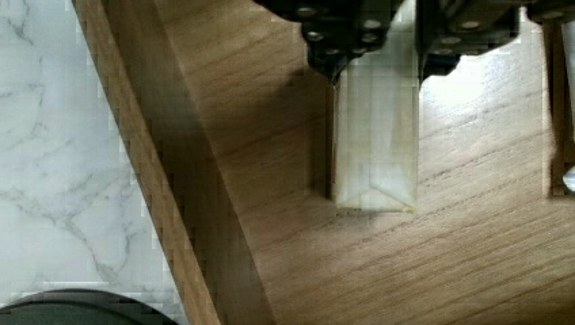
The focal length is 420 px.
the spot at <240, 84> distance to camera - 20.6 cm.
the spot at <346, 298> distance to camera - 19.9 cm.
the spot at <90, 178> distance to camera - 23.7 cm.
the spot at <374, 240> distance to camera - 19.9 cm.
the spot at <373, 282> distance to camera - 19.8 cm.
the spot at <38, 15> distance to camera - 24.4 cm.
